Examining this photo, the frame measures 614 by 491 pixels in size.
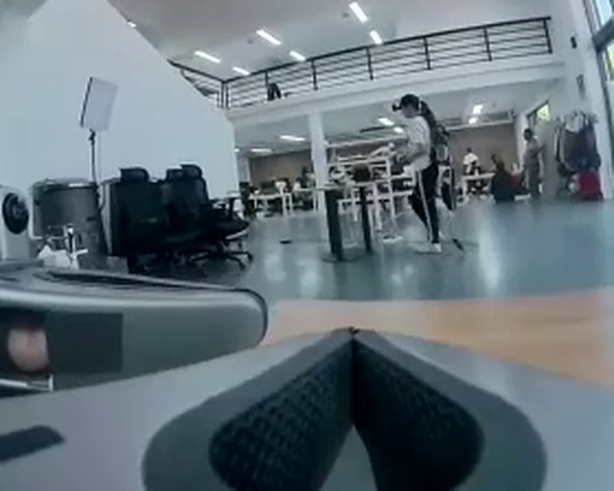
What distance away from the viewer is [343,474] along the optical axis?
0.356m

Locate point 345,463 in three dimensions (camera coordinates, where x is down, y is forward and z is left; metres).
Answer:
(0.261, 0.373, -0.038)

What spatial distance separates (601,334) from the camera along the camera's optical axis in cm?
53.4

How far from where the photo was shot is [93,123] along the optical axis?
7.680 ft

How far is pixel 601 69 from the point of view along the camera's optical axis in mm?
3430

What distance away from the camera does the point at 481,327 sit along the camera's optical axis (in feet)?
2.364

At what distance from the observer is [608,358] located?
18.21 inches

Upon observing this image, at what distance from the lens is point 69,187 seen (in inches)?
101.89

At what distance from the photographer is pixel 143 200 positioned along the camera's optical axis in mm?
3243

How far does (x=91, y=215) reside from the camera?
108.60 inches
